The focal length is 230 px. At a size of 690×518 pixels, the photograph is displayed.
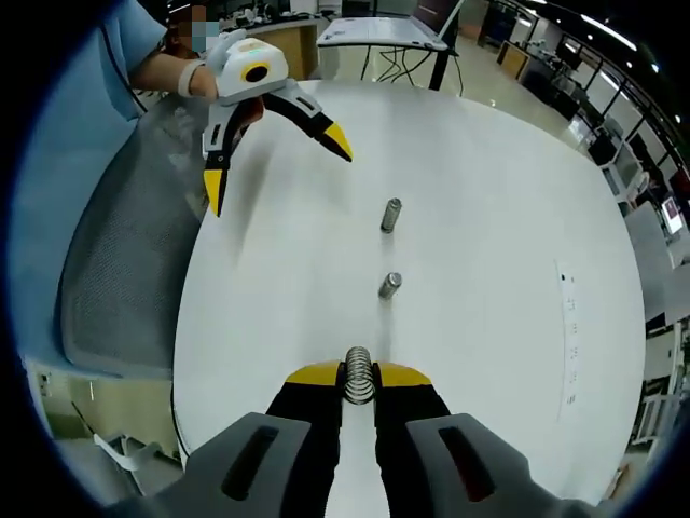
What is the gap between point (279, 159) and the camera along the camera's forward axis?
12.56 inches

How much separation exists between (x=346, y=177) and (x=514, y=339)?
1.054ft

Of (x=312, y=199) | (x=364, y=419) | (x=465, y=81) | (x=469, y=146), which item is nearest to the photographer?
(x=364, y=419)

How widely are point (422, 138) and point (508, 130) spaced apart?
0.947ft

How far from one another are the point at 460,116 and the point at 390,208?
1.250 feet

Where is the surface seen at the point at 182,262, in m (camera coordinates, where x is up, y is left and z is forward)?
(0.002, 0.264, 0.279)

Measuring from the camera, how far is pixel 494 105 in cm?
175.5

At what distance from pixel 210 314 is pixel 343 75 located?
93.49 inches

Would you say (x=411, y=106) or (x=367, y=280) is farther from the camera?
(x=411, y=106)

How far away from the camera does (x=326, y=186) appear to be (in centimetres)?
30.1

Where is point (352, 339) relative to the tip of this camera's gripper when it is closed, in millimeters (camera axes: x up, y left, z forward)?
(-18, 7, 108)

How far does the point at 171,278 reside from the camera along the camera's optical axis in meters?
0.259

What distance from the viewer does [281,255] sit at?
10.36 inches

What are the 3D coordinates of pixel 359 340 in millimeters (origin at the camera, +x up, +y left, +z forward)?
(-81, -5, 233)

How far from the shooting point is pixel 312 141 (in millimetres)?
334

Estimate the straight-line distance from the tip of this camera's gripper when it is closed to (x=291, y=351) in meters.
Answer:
0.127

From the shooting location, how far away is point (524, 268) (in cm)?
27.0

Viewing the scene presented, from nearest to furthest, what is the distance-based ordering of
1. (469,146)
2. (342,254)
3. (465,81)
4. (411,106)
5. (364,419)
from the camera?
(364,419)
(342,254)
(469,146)
(411,106)
(465,81)

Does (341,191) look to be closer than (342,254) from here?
No

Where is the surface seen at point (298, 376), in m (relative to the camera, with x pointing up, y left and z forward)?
(-0.050, 0.025, 0.091)

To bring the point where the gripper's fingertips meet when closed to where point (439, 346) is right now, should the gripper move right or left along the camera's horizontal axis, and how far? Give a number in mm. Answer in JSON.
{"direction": "right", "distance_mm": 91}

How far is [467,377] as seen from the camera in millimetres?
219

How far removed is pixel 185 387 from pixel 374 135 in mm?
473

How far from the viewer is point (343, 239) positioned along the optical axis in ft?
0.896

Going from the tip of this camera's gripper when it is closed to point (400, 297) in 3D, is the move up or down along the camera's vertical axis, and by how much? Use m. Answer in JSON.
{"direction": "up", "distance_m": 0.025}

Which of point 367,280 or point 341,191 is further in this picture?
point 341,191

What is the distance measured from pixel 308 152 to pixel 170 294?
0.999ft
